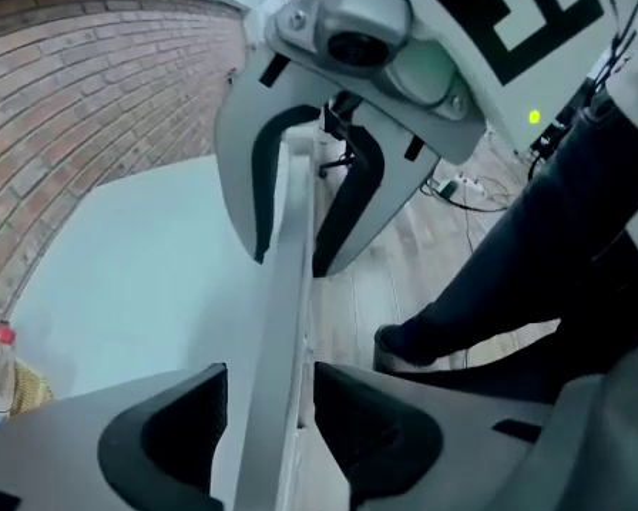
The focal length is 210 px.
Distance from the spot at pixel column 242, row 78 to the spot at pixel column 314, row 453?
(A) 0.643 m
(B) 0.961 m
B
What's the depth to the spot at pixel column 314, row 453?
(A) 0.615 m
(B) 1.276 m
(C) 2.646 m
A
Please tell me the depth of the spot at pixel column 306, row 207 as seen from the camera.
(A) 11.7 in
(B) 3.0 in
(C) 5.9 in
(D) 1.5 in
C
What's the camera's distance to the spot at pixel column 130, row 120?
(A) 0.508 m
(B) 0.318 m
A
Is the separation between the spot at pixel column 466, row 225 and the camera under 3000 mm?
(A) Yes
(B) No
A
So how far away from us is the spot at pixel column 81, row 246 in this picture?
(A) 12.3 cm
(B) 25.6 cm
B
